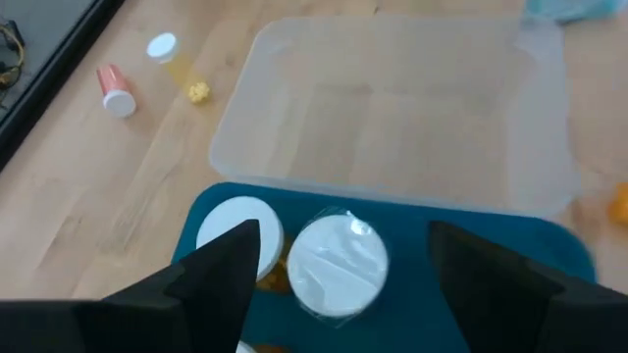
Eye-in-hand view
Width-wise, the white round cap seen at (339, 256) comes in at 44 millimetres.
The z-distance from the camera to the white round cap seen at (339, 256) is 141 millimetres.
